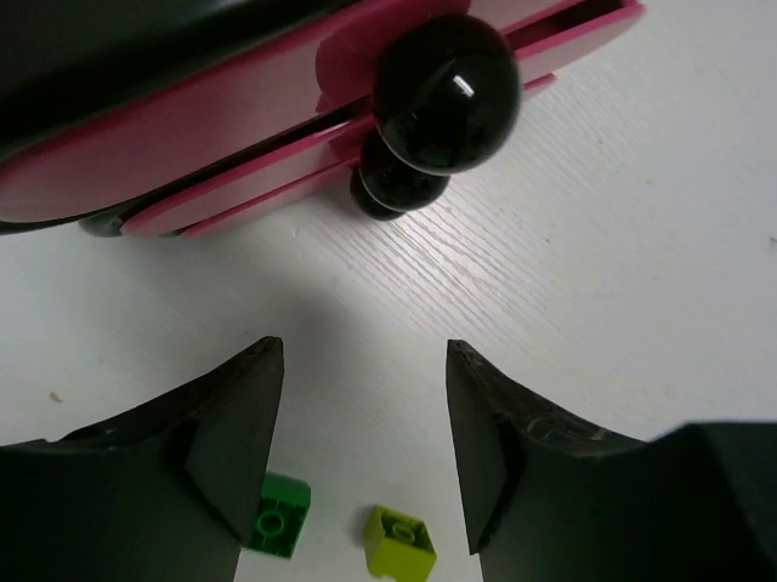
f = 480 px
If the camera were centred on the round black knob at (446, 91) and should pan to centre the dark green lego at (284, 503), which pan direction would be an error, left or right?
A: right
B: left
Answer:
A
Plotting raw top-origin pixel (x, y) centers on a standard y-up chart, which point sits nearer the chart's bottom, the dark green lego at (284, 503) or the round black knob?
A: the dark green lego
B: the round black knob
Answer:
B
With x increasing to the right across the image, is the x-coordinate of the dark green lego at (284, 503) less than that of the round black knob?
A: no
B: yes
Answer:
B
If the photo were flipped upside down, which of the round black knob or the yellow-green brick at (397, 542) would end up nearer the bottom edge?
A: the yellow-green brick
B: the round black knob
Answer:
B
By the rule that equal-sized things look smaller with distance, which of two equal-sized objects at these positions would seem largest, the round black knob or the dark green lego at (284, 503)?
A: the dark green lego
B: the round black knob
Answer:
B
